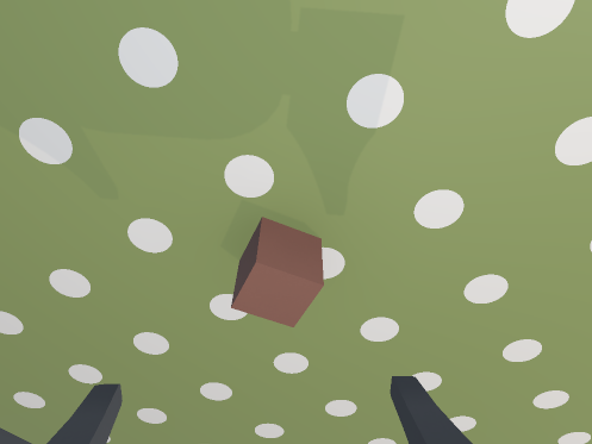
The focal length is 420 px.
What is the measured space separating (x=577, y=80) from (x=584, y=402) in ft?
0.563

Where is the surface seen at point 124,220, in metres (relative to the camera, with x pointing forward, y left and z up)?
(0.147, 0.061, 0.001)

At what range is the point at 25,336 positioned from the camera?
0.188m

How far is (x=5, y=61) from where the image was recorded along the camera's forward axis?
113 mm

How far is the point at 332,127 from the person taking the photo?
12.4cm

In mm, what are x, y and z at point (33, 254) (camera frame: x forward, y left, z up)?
(157, 100, -12)

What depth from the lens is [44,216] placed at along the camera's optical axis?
0.146m

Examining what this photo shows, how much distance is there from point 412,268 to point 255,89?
0.088 metres

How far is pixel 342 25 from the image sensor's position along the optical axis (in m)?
0.107

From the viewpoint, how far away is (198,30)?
0.108m

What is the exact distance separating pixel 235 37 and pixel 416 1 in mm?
47

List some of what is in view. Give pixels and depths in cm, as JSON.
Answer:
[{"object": "block", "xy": [279, 273], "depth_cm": 12.9}]

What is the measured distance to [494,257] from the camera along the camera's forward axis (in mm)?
155

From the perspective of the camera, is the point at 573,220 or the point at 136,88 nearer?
the point at 136,88

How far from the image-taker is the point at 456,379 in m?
0.201

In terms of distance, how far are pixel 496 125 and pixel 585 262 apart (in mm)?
71
